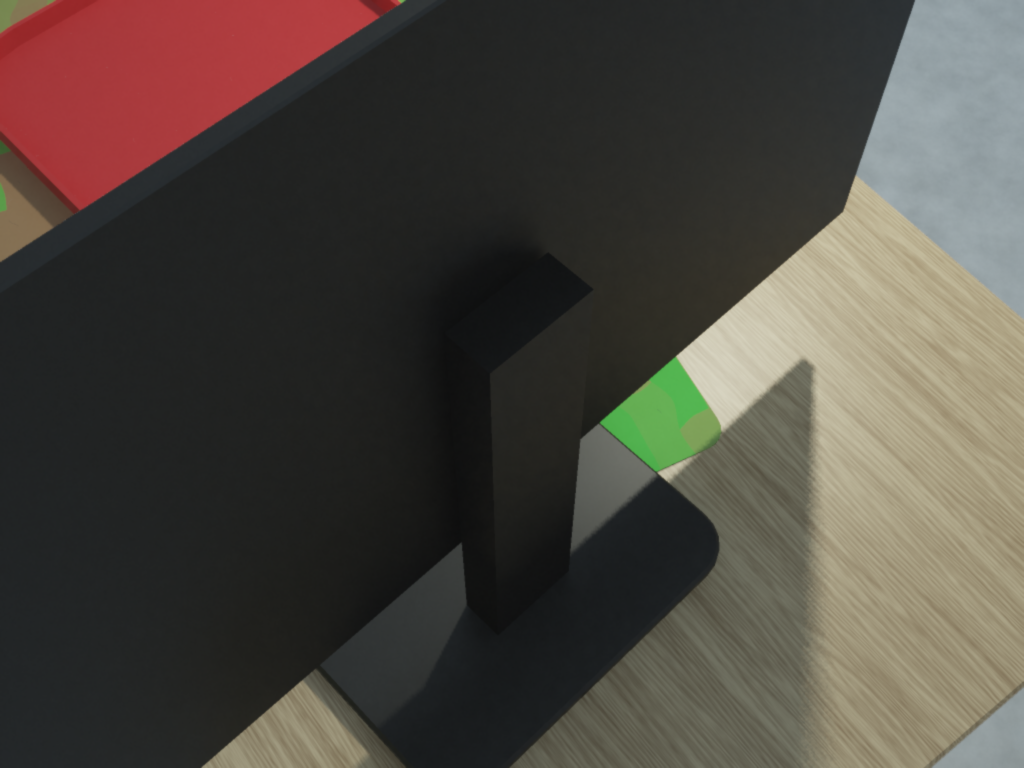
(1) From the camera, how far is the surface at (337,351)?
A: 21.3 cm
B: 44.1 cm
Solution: B
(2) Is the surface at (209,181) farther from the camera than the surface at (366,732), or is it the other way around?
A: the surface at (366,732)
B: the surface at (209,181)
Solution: A
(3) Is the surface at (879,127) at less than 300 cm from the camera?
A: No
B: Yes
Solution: B
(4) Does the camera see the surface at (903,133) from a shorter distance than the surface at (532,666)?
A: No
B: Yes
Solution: A
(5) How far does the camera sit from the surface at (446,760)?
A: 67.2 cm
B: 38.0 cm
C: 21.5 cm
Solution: A
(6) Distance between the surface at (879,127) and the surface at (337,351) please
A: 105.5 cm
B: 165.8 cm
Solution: B
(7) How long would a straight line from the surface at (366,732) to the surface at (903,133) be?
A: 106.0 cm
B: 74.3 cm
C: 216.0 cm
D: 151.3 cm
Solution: D
